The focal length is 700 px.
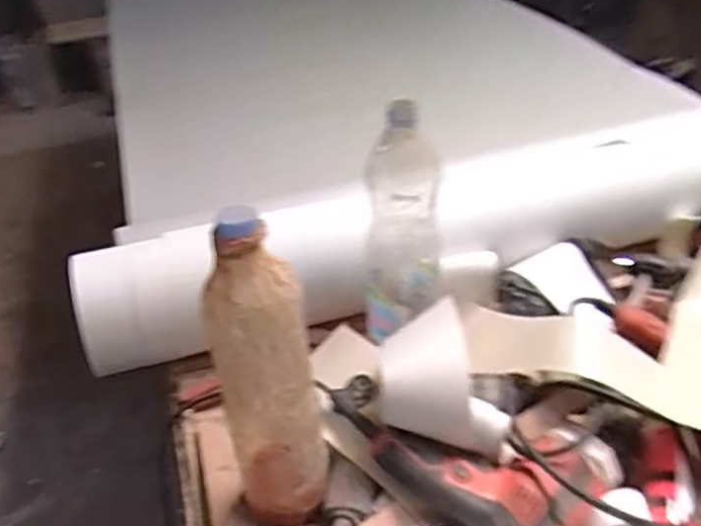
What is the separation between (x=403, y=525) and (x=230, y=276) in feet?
0.93

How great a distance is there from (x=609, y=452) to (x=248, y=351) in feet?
1.20

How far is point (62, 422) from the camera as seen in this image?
2.15 m

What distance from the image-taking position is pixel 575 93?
5.982ft

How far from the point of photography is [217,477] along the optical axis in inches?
30.06

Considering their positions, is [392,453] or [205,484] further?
[205,484]

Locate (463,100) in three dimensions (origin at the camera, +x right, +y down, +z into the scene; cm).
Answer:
(29.3, -42.1, 182.9)

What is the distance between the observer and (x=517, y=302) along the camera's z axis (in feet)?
2.81

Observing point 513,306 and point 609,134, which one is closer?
point 513,306

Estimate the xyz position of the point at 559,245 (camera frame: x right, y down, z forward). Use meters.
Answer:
(0.285, -0.024, 0.964)

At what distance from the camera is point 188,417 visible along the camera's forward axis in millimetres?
868

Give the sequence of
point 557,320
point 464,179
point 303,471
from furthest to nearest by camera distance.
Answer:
point 464,179, point 557,320, point 303,471

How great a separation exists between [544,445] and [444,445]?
0.329ft

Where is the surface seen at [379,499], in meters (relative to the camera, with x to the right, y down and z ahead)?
(0.028, 0.229, 0.677)

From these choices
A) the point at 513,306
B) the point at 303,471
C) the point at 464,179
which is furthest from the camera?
the point at 464,179

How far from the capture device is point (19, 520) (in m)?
1.93

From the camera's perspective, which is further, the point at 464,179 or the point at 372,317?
the point at 464,179

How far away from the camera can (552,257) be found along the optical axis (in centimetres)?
96.1

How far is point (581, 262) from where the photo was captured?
946 mm

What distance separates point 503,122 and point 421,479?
4.411ft

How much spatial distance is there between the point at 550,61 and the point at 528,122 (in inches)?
7.01

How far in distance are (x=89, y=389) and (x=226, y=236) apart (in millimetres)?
1882

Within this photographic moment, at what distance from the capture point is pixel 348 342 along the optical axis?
0.80 meters
